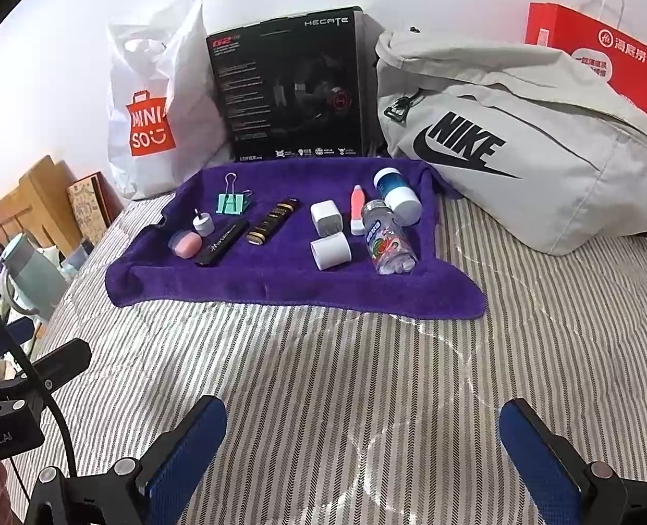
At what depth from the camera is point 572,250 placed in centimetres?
28.8

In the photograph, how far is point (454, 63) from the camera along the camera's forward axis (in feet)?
0.97

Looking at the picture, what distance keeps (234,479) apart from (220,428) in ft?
0.43

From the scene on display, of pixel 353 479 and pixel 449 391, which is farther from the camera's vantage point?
pixel 449 391

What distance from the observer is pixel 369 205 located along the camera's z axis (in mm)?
315

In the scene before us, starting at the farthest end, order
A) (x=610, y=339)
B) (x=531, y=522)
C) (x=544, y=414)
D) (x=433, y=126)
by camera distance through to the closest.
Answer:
1. (x=433, y=126)
2. (x=610, y=339)
3. (x=544, y=414)
4. (x=531, y=522)

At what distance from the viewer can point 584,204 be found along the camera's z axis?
0.725ft

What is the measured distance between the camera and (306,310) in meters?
0.28

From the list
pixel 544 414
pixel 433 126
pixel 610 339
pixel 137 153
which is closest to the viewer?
pixel 544 414

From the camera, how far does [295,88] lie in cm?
40.4

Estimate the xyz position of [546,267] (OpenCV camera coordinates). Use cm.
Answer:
(23.2, -0.1, 27.8)

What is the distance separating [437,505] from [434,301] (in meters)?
0.16

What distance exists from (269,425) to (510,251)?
11.34 inches

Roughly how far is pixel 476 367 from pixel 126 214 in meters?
0.58

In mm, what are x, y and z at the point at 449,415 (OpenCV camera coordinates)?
(88, 108, 196)

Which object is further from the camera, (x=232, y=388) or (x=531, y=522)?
(x=232, y=388)

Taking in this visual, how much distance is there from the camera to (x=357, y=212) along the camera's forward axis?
1.150 feet

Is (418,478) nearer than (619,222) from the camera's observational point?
Yes

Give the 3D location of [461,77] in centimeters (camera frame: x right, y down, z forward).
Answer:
(15.2, -22.6, 30.9)

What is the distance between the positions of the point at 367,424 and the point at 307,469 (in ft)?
0.18

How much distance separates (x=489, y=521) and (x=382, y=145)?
503 millimetres

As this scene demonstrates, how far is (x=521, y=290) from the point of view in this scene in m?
0.26

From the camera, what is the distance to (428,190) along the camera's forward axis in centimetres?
33.4
